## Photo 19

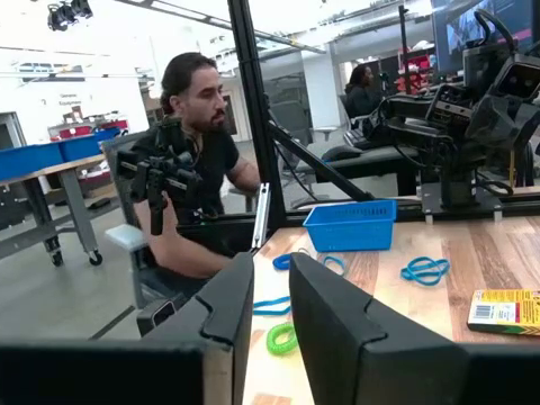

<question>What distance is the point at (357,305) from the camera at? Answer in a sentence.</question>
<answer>From the look of it, the point at (357,305) is 2.9 inches from the camera.</answer>
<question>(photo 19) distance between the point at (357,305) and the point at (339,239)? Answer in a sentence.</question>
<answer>The Euclidean distance from the point at (357,305) to the point at (339,239) measures 23.0 inches.</answer>
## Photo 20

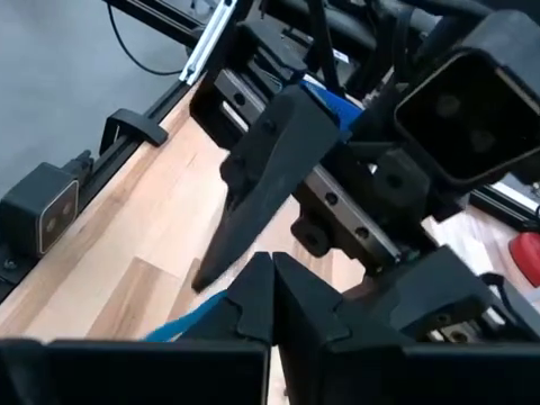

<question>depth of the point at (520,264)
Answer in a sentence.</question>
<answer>The estimated depth of the point at (520,264) from the camera is 23.2 inches.</answer>
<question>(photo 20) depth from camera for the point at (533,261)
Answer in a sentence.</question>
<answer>Along the camera's viewing axis, the point at (533,261) is 22.9 inches out.</answer>
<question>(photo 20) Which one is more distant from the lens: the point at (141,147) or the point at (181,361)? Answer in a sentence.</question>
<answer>Comparing the point at (141,147) with the point at (181,361), the object at greater depth is the point at (141,147).</answer>
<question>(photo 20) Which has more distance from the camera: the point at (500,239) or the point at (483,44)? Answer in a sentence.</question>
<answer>Comparing the point at (500,239) and the point at (483,44), the more distant object is the point at (500,239).</answer>
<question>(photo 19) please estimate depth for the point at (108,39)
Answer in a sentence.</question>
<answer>The depth of the point at (108,39) is 170.0 inches.</answer>
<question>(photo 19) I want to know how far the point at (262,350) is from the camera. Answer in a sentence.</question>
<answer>Relative to the camera, the point at (262,350) sits at a depth of 16.7 inches.</answer>
